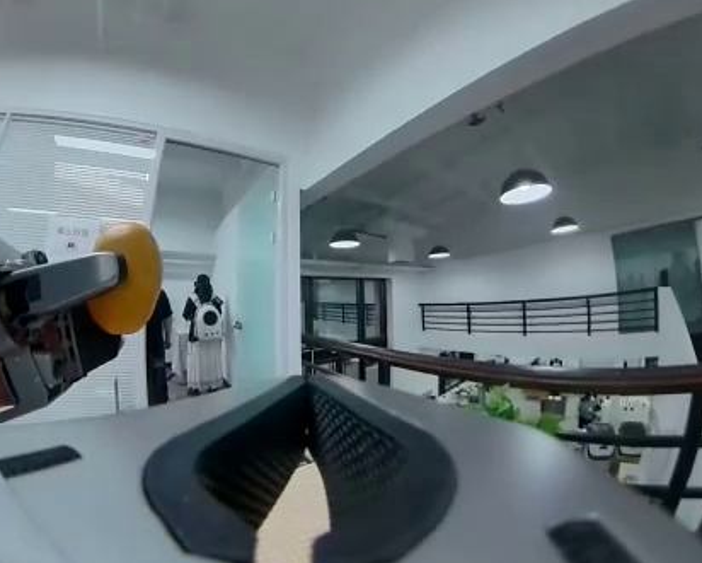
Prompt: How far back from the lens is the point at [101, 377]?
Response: 1.003 metres

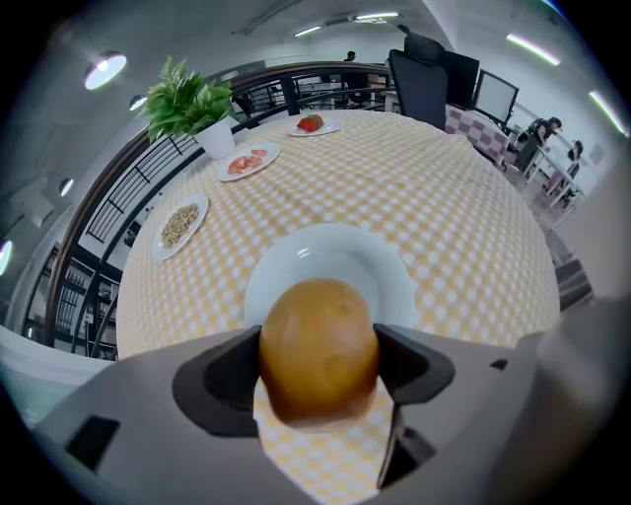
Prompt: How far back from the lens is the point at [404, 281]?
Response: 0.127 metres

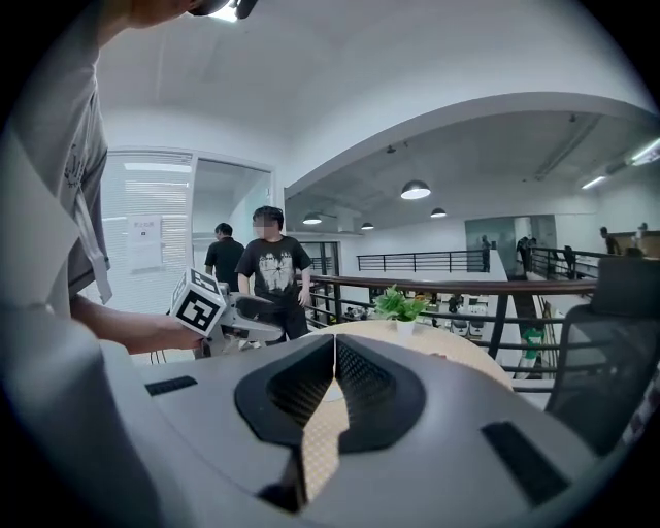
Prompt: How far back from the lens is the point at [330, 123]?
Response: 1.372 metres

